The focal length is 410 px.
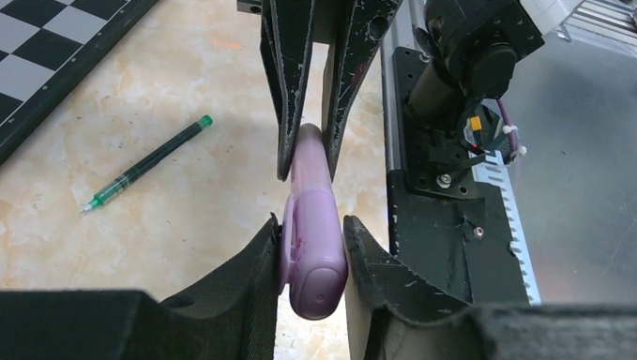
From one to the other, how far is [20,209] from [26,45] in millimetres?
136

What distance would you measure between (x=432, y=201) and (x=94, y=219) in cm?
27.2

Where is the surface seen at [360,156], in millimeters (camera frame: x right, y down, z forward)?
(39, -22, 374)

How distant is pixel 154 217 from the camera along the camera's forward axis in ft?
0.940

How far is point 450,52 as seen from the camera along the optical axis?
311 mm

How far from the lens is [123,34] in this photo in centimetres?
36.2

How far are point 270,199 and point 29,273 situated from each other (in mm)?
164

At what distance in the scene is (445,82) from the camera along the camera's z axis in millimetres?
360

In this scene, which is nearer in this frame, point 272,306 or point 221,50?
point 272,306

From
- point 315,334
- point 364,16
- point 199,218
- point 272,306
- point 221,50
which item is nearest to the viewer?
point 272,306

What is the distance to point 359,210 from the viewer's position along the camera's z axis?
0.341 m

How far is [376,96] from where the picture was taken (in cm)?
42.8

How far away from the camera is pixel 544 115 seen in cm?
48.8

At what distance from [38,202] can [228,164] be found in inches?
5.22

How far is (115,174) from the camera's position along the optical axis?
29.6cm

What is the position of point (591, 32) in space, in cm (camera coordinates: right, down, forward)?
(44.8, -24.2, 65.8)

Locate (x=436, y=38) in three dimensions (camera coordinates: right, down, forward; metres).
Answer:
(0.096, -0.115, 0.328)

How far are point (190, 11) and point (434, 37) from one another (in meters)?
0.250

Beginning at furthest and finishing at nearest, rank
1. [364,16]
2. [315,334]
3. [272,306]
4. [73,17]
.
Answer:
[73,17], [315,334], [364,16], [272,306]

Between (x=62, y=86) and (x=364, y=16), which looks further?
(x=62, y=86)

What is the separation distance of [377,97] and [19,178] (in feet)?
1.053

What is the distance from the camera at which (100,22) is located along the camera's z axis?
1.129 ft
